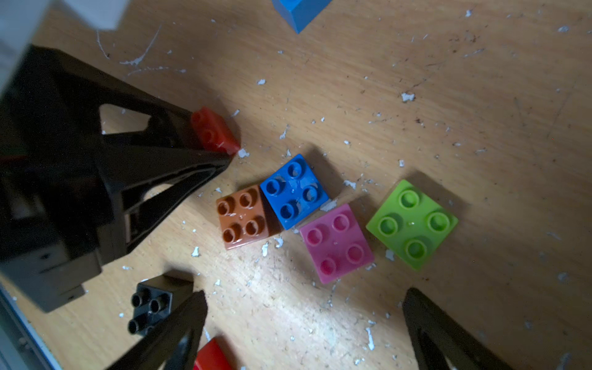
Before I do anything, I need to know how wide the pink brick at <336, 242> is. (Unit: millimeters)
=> 30 mm.
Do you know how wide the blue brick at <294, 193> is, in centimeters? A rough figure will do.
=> 3 cm.
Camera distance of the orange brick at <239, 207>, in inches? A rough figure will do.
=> 5 in.
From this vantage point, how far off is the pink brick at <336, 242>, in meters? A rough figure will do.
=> 0.11 m.
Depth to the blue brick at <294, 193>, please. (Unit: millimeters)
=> 122 mm.
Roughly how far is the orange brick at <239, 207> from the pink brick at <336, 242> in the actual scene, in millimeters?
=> 62 mm.
